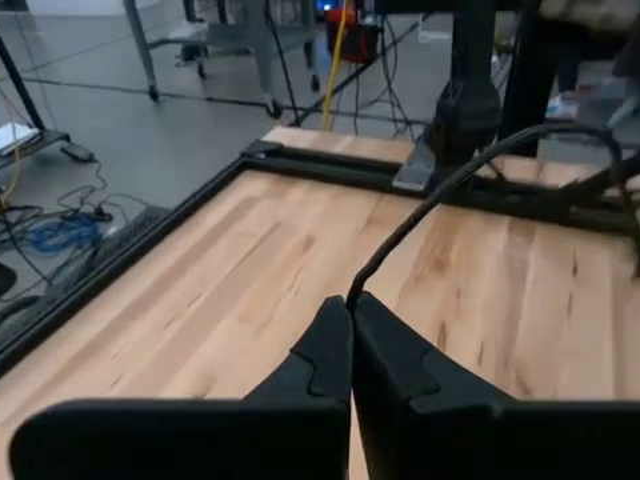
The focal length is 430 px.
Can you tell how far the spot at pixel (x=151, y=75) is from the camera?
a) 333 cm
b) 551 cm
a)
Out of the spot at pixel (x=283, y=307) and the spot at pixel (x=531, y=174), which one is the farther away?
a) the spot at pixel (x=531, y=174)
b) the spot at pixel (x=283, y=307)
a)
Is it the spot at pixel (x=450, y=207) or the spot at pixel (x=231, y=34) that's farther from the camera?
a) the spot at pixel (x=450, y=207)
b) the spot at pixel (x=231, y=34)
b)
